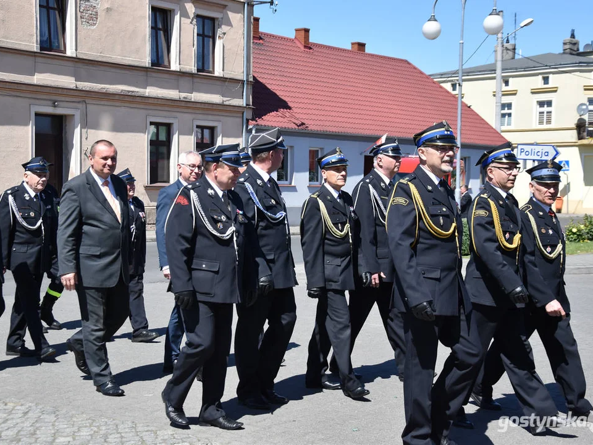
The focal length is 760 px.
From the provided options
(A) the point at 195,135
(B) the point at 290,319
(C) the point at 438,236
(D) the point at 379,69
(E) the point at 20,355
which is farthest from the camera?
(D) the point at 379,69

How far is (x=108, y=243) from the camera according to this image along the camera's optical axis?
6.68m

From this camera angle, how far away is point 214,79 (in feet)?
89.2

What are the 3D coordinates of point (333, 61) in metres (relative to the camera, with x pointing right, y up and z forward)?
(1.82, 7.83, 37.17)

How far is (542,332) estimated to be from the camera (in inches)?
243

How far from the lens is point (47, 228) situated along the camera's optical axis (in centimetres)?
827

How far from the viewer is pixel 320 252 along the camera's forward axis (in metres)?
6.89

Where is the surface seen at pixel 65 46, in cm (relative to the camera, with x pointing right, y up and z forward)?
(-703, 536, 2322)

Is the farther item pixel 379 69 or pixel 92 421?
pixel 379 69

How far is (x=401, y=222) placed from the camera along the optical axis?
5.14m

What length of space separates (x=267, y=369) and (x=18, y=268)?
3.17m

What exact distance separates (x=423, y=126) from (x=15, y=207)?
3055cm

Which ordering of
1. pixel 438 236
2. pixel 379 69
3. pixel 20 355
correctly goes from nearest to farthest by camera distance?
pixel 438 236
pixel 20 355
pixel 379 69

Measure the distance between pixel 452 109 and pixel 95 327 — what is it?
119 feet

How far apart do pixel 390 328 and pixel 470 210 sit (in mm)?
1612

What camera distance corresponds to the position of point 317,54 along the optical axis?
36.7 m

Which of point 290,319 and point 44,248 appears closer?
point 290,319

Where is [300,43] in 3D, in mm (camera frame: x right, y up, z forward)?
(191, 8529, 36440)

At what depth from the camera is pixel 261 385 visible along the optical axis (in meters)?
6.51

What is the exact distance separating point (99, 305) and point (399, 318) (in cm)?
266

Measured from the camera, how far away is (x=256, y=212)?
256 inches

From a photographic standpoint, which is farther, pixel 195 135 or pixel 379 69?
pixel 379 69

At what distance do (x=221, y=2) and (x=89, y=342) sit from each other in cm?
2237
